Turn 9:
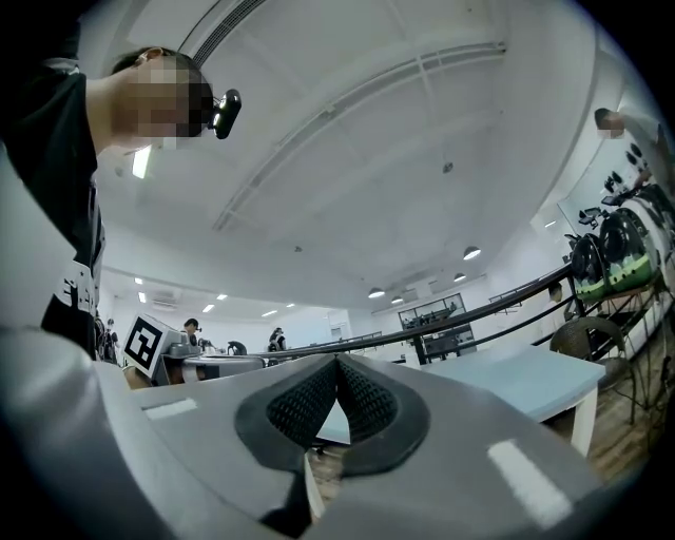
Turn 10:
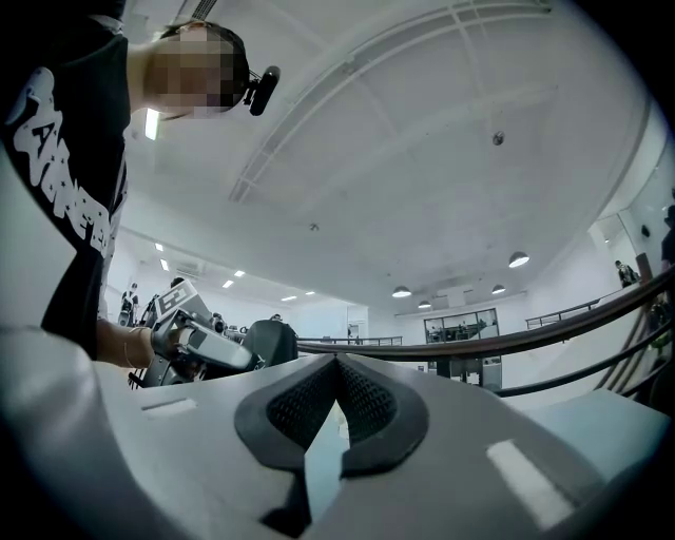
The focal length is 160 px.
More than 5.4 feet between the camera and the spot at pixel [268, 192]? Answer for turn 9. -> yes
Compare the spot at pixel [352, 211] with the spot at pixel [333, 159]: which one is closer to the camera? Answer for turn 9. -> spot at pixel [333, 159]
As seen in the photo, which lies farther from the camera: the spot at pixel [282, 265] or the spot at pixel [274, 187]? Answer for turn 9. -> spot at pixel [282, 265]
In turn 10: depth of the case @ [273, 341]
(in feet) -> 0.5
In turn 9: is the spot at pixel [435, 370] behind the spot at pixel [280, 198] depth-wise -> no
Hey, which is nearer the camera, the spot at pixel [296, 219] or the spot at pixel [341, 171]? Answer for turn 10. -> spot at pixel [341, 171]
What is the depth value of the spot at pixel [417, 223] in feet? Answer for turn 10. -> 11.7
